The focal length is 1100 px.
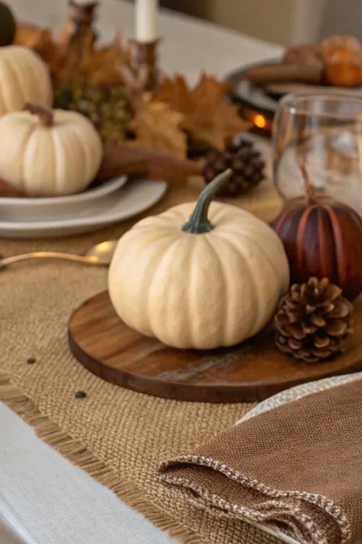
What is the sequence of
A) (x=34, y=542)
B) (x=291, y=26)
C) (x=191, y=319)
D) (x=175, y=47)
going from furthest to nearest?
(x=291, y=26) > (x=175, y=47) > (x=191, y=319) > (x=34, y=542)

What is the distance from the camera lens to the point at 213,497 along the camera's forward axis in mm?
643

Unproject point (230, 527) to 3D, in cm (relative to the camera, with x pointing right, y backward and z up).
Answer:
(3, -66, -15)

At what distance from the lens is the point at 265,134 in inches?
56.2

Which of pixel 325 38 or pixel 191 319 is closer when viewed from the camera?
pixel 191 319

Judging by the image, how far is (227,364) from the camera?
2.74 ft

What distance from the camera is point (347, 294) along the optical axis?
90 centimetres

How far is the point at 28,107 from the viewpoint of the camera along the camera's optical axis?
1.11 meters

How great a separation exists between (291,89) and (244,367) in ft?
2.25

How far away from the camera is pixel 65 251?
109 centimetres

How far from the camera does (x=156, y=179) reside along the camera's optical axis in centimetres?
120

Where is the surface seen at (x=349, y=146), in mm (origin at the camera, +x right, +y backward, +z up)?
(159, -1029, 119)

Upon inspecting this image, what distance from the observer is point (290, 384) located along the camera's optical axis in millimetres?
805

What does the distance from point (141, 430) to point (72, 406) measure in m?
0.06

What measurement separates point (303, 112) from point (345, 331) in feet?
0.96

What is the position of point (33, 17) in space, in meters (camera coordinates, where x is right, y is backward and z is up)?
(-0.28, -2.10, 0.48)

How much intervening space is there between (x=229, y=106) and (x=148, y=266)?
1.75 feet

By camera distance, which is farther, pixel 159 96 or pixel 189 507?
pixel 159 96

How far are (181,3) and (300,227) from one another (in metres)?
3.26

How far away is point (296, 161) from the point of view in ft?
3.50

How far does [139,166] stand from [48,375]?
40 centimetres

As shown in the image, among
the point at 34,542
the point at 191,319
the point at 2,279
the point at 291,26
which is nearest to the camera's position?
the point at 34,542
